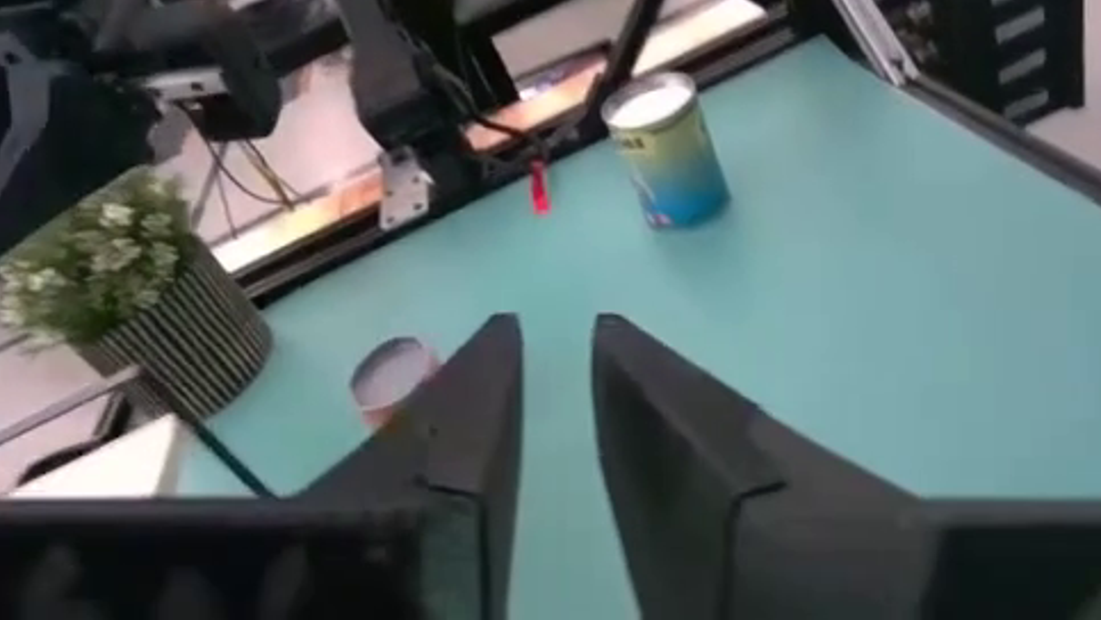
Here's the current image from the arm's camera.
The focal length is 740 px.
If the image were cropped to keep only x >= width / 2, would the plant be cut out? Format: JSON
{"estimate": "yes"}

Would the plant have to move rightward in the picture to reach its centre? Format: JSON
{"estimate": "yes"}

